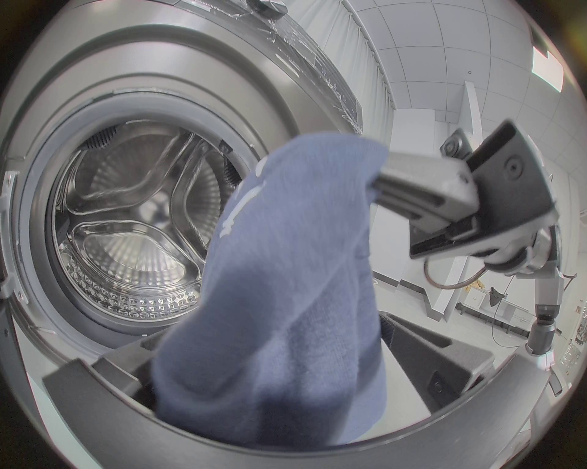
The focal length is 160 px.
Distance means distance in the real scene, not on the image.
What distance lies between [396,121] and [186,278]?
3.349 metres

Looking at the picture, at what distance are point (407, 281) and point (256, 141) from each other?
2787 mm

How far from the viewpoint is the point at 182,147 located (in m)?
0.315

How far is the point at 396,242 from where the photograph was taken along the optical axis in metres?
2.033

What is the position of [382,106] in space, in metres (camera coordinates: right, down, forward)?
(1.193, -1.701, 1.566)

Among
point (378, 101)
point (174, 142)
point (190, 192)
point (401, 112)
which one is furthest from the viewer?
point (401, 112)

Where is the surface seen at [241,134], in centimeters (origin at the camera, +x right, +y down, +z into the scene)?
(-5.5, -10.6, 14.6)

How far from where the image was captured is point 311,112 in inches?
7.58

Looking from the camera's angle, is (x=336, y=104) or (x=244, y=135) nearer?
(x=244, y=135)

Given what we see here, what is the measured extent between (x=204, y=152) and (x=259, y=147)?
0.303 metres

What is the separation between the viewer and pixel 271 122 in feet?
0.554

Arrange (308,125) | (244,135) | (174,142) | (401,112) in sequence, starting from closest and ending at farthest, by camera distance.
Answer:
(244,135) < (308,125) < (174,142) < (401,112)

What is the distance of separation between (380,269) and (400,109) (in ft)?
9.115

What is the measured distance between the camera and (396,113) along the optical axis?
6.654 feet

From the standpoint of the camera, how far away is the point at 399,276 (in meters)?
2.005

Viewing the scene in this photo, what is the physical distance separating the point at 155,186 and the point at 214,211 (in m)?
0.190

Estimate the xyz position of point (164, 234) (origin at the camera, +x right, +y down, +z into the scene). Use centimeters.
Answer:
(-33.9, 0.1, 34.8)

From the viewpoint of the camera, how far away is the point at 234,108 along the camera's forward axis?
136 millimetres

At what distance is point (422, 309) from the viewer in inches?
54.32

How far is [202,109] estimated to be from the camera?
110 millimetres

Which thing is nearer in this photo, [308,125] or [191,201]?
[308,125]

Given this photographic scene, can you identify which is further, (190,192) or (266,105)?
(190,192)

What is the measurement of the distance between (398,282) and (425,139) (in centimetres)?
225.3
